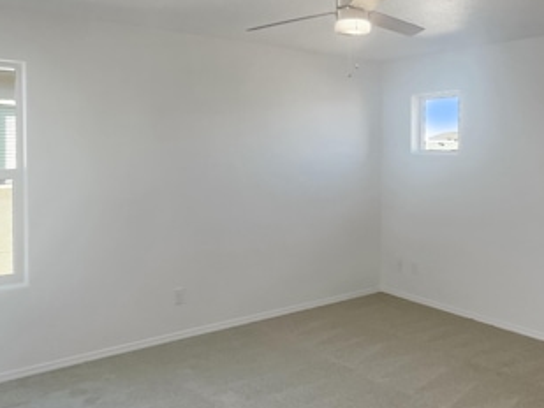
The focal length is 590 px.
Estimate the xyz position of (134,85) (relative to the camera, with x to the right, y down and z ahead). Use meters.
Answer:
(-1.01, -0.87, 4.78)

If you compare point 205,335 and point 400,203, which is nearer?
point 205,335

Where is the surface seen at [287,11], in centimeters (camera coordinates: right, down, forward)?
(12, -125, 412)

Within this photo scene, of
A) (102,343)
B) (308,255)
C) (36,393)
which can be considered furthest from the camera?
(308,255)

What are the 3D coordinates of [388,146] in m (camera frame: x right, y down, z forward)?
(1.24, -0.59, 6.30)

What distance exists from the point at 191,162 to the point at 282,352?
1.75 meters

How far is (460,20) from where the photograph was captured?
4279 millimetres

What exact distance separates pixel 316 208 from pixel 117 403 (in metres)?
2.86

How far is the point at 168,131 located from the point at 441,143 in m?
2.64

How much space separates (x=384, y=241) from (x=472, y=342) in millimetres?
1922

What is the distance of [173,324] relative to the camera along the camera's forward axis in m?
5.02

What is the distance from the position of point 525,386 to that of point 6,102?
3.99 meters

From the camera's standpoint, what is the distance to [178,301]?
505cm

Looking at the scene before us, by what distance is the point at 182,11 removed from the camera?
426 cm

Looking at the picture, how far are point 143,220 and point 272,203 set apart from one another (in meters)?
1.26

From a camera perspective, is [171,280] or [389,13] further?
[171,280]

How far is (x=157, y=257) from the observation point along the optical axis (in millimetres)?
4938

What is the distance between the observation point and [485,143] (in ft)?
17.2

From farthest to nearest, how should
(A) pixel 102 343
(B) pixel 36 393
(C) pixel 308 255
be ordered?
(C) pixel 308 255 → (A) pixel 102 343 → (B) pixel 36 393

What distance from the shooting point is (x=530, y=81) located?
15.9 feet

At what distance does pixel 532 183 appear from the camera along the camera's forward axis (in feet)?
15.8

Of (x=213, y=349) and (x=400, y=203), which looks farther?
(x=400, y=203)

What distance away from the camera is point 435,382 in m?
3.82
